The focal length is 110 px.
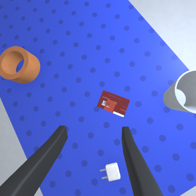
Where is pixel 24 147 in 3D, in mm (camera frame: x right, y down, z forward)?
(-224, 154, 374)

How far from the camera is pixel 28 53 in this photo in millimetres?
373

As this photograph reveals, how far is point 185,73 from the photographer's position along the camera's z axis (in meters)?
0.203

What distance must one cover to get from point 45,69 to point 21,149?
1.167 metres

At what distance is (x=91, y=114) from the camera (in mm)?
342

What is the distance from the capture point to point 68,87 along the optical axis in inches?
14.60

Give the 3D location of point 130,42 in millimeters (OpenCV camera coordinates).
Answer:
(103, -176, 347)

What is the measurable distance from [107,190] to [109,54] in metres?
0.390

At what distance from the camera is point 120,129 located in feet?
1.039

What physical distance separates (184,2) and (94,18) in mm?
1299

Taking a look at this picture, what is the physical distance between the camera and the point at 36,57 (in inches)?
16.22

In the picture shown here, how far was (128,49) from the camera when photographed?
34.5 centimetres

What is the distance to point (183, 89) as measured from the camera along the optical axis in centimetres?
28.2

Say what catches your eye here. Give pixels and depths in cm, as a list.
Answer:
- plug (112,172): 29.1 cm
- card (113,103): 33.1 cm

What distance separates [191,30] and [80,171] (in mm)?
1446
